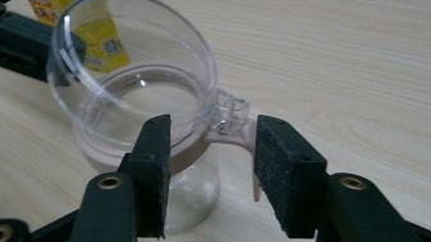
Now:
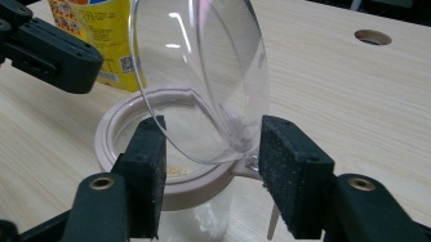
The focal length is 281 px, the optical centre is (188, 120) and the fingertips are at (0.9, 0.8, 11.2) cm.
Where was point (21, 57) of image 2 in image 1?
out of view
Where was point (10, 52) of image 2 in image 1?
out of view
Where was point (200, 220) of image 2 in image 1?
[191, 190]
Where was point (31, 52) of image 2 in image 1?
[8, 47]
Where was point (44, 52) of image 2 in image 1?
[22, 46]
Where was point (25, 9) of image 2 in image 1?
out of view
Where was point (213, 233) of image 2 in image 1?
[205, 201]
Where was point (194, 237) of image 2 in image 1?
[187, 206]
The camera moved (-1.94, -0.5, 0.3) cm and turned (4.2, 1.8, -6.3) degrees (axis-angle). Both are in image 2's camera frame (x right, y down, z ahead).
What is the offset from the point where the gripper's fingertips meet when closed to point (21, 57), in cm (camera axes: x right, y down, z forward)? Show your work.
Match in image 1: out of view, so can't triangulate
Depth by eye ≈ 13.2 cm
Right of the camera = (x − centre x) × depth / focal length = (21 − 188) × 13.2 / 281 = -7.8 cm
Down from the camera = (y − centre y) × depth / focal length = (57 − 120) × 13.2 / 281 = -3.0 cm
From the fingertips = (right, down, depth) − fingertips = (-7.8, -3.0, 13.2) − (0.9, 0.8, 11.2) = (-8.7, -3.8, 2.0) cm
Would the fingertips close on that exact spot? no
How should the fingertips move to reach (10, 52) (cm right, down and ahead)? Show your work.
Match in image 1: out of view, so can't triangulate
Depth by eye ≈ 13.0 cm
Right of the camera = (x − centre x) × depth / focal length = (10 − 188) × 13.0 / 281 = -8.2 cm
Down from the camera = (y − centre y) × depth / focal length = (52 − 120) × 13.0 / 281 = -3.1 cm
From the fingertips = (right, down, depth) − fingertips = (-8.2, -3.1, 13.0) − (0.9, 0.8, 11.2) = (-9.1, -3.9, 1.8) cm
Would the fingertips close on that exact spot? no
